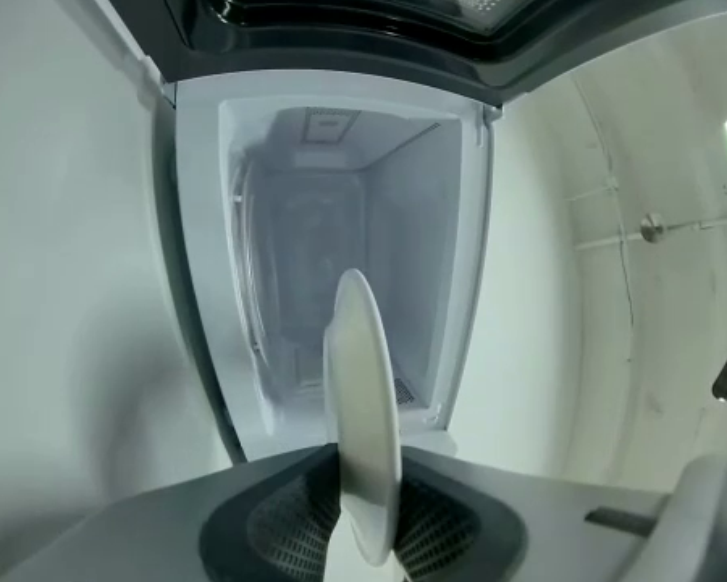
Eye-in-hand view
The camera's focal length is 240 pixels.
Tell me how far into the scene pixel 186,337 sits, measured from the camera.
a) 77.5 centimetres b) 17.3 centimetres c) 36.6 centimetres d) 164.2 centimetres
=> b)
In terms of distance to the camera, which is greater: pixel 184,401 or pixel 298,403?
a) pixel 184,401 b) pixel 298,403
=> b)
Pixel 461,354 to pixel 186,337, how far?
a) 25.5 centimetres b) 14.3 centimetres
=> a)
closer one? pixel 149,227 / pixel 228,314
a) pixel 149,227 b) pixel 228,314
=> a)
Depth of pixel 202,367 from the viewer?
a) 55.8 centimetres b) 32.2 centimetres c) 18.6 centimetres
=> c)
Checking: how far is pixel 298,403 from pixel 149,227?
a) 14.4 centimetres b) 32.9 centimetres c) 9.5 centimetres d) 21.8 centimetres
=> d)
